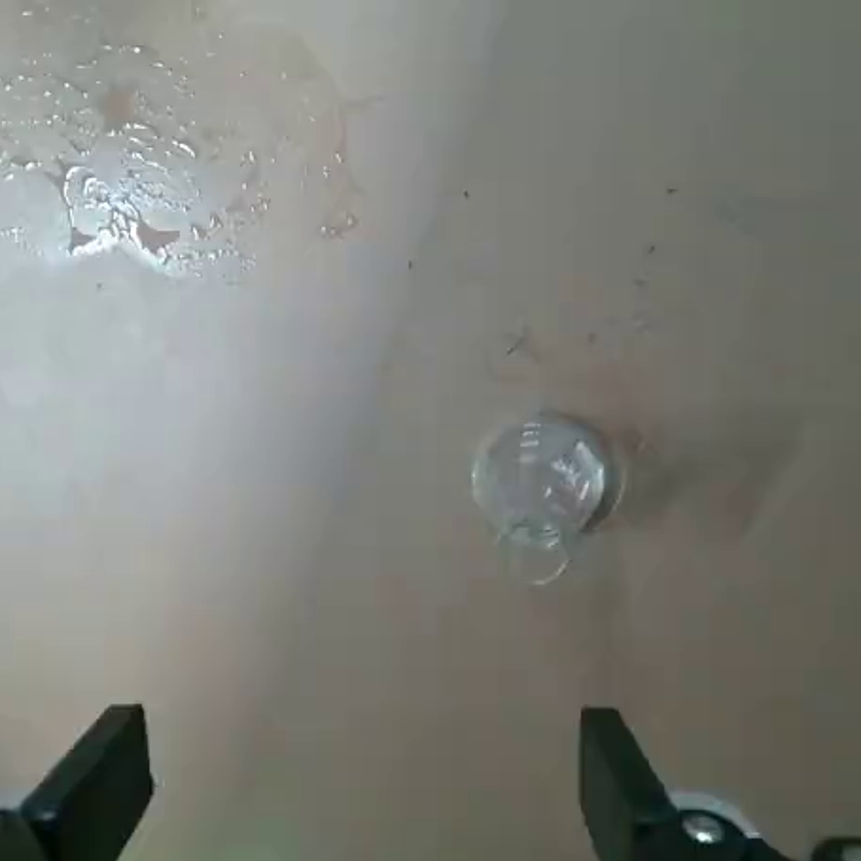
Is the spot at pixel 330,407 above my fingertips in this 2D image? Yes.
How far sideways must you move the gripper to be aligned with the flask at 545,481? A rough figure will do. It comes to 4 in to the right.
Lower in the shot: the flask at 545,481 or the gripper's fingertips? In the shot, the gripper's fingertips appear lower than the flask at 545,481.
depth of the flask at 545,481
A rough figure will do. Looks like 19 in.
